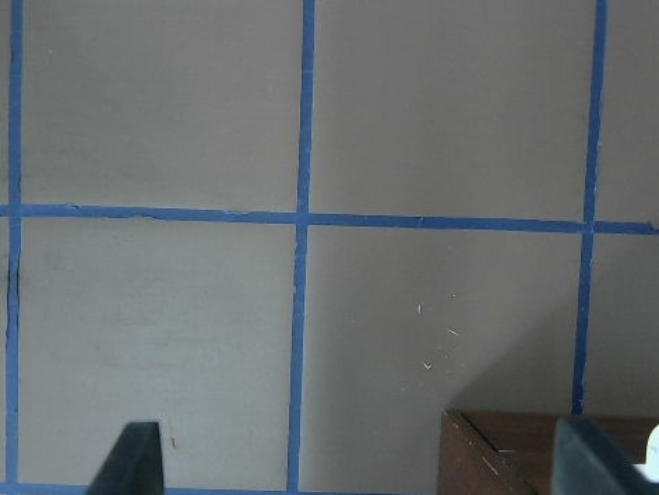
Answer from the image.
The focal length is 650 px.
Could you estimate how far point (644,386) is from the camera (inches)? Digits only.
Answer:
21.9
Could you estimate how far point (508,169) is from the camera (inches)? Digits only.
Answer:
22.0
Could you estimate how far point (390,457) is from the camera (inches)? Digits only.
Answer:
21.4
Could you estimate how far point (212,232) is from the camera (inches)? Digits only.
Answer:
21.5
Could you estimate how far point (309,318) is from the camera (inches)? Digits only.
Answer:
21.5
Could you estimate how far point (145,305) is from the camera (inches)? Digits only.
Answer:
21.3
